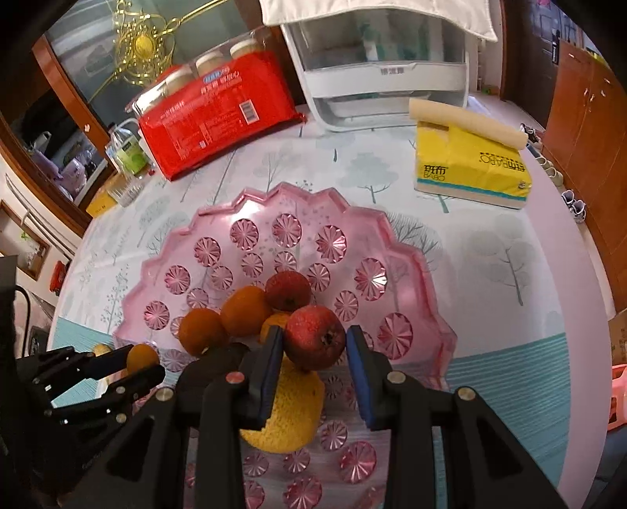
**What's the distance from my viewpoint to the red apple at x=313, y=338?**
0.109 meters

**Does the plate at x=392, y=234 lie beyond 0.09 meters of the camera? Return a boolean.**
true

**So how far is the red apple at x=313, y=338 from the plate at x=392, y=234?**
0.083 meters

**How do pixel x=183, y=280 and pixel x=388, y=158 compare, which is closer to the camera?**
pixel x=183, y=280

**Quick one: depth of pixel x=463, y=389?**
0.067 meters

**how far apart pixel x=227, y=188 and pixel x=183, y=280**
0.182 meters

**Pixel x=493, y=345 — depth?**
0.150 meters

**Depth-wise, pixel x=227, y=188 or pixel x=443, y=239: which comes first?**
pixel x=443, y=239

